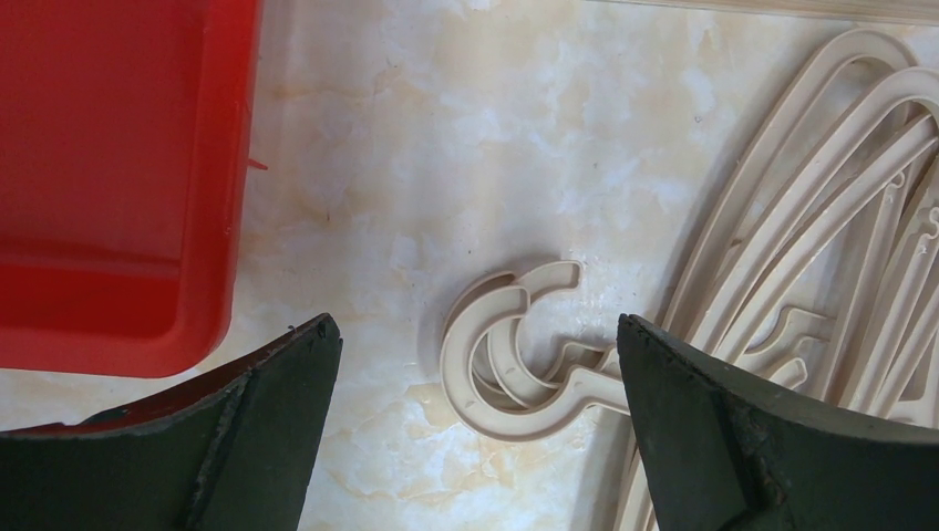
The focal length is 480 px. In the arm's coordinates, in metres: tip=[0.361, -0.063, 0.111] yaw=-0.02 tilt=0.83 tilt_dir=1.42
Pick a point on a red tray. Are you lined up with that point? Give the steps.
Red tray: at (129, 71)
Spot straight below the gripper: (451, 295)
Gap right in the picture ≈ -0.141 m
Gap up in the picture ≈ 0.102 m
Picture right, in the arm's axes = (cos(yaw), sin(yaw)) = (cos(-0.02), sin(-0.02)) = (1.000, -0.020)
Picture up, in the arm's axes = (-sin(yaw), cos(yaw)) = (0.020, 1.000)
Move = gap right × picture right + gap up × picture up = -0.141 × (1.000, -0.020) + 0.102 × (0.020, 1.000) = (-0.139, 0.105) m
New position = tip + move = (0.361, -0.063) + (-0.139, 0.105) = (0.222, 0.042) m
Length of the move = √((-0.139)² + 0.105²) = 0.174 m
Lined up (within 0.02 m)? 0.174 ≥ 0.02, so no
